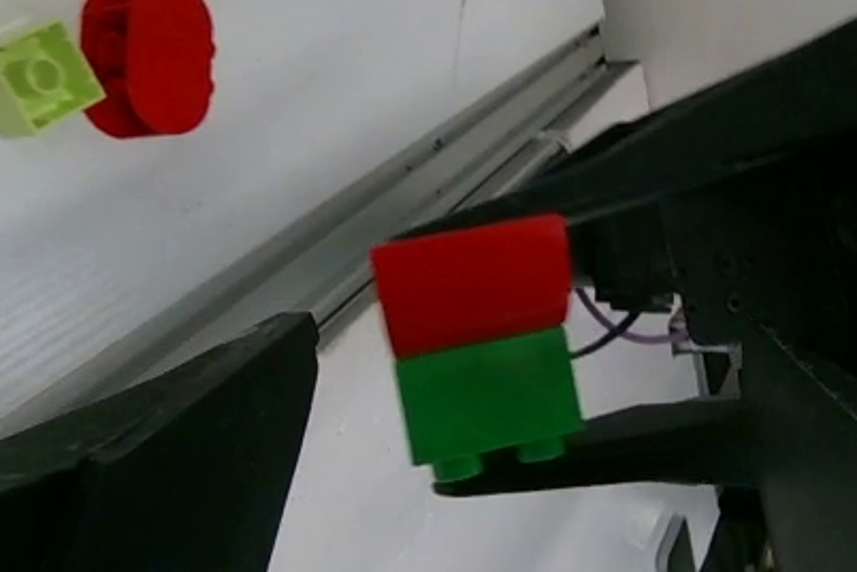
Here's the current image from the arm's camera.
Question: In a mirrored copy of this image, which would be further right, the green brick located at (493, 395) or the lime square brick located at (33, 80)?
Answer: The lime square brick.

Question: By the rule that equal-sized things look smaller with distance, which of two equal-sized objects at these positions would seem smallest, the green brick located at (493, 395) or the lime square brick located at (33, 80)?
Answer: The lime square brick.

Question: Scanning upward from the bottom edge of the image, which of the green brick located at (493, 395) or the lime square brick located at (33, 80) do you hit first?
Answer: The green brick.

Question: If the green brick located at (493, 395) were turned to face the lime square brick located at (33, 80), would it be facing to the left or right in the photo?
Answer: Left.

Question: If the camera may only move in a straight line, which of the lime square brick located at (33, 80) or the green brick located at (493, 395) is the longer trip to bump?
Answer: The lime square brick.

